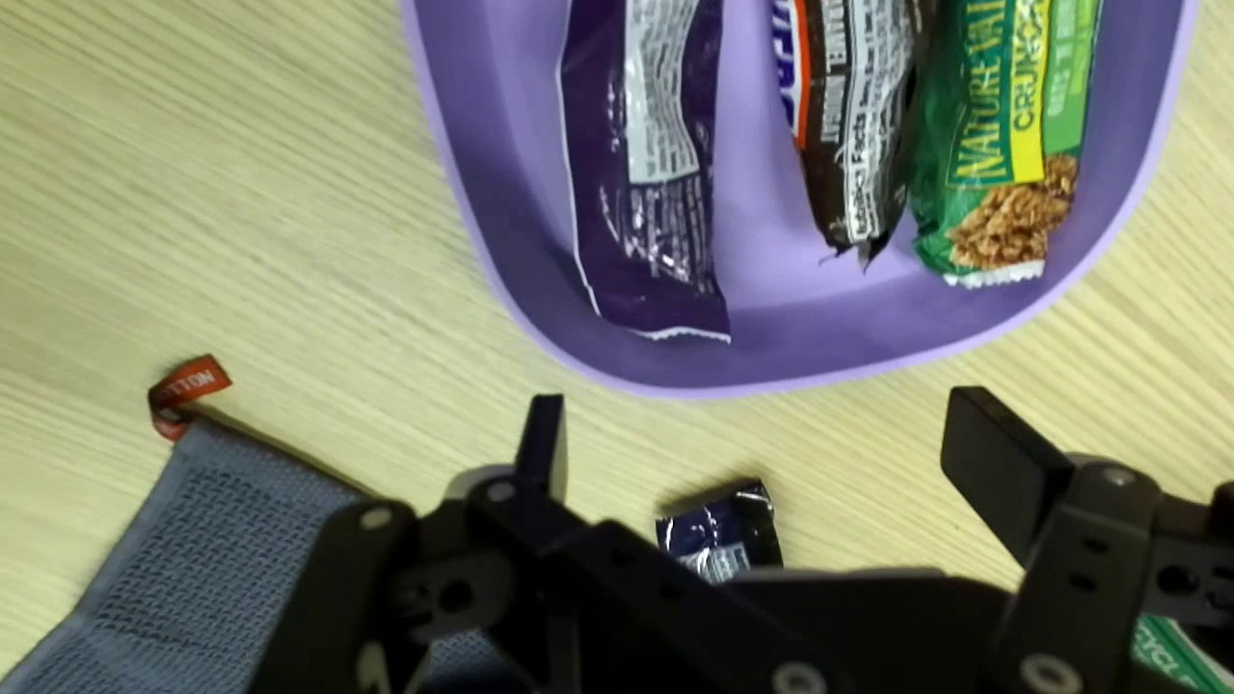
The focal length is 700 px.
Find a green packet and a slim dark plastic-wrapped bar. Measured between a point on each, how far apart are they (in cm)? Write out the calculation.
Green packet: pixel (1008, 66), depth ≈ 17.1 cm
Slim dark plastic-wrapped bar: pixel (640, 54), depth ≈ 15.9 cm
Offset across the image ≈ 9.0 cm
Depth offset = 17.1 - 15.9 = 1.2 cm
Straight-line distance = √(offset across the image² + depth offset²) = √(9.0² + 1.2²) = 9.1 cm
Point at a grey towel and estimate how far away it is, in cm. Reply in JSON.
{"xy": [165, 629], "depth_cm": 28.5}
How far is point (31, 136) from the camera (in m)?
0.20
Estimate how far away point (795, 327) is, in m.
0.23
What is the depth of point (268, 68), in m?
0.19
